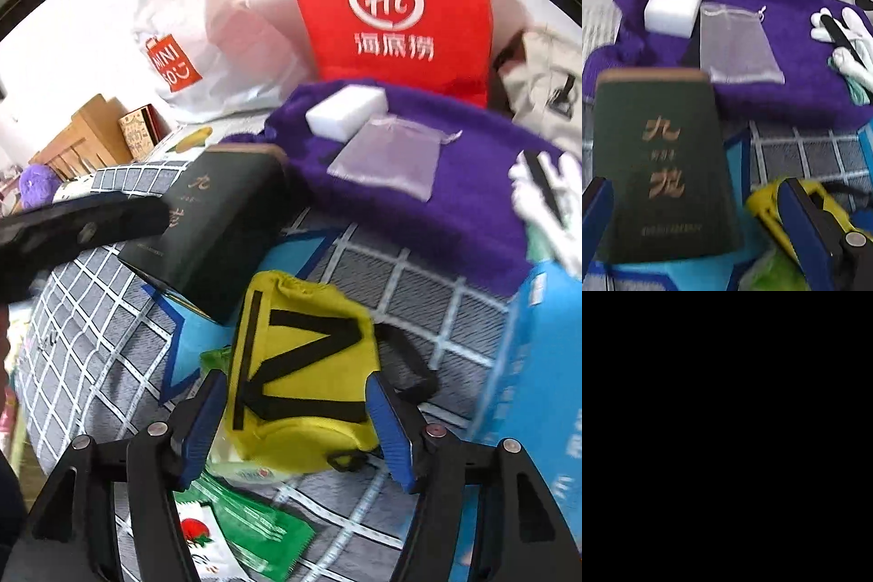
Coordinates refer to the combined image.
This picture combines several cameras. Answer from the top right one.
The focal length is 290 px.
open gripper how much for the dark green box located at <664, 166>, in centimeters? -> about 7.6 centimeters
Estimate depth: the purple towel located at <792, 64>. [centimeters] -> about 30.5 centimeters
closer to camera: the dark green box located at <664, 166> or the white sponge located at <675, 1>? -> the dark green box
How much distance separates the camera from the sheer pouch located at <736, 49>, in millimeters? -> about 286 millimeters
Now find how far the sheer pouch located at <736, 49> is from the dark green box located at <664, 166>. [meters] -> about 0.173 meters
